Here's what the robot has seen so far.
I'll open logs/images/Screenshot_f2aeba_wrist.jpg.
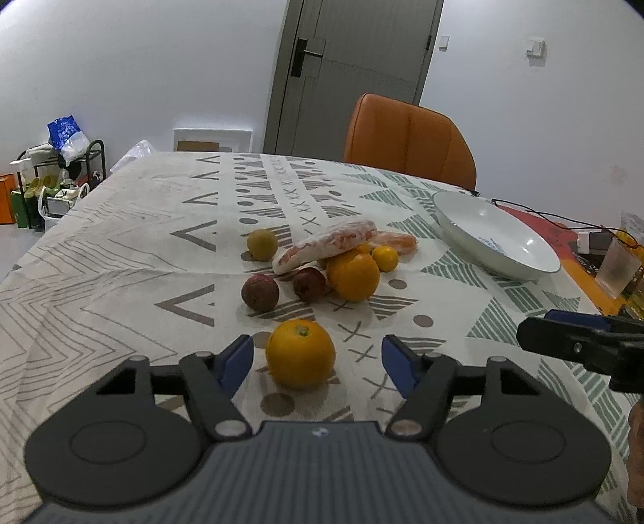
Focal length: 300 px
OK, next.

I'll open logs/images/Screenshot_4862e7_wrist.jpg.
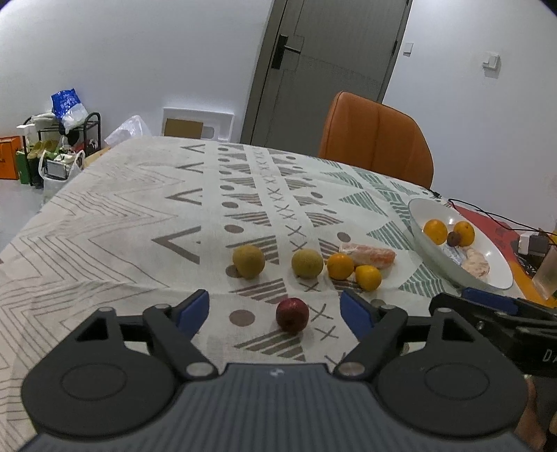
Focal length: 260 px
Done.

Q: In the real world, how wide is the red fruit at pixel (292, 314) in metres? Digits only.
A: 0.024
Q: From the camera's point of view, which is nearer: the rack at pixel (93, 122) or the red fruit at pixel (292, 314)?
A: red fruit
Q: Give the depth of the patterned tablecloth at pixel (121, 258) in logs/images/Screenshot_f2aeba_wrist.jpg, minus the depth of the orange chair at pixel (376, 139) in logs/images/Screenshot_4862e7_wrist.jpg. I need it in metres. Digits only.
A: -0.567
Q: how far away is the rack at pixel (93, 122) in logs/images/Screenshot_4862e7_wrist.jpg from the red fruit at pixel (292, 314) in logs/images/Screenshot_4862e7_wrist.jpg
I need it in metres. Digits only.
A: 1.787
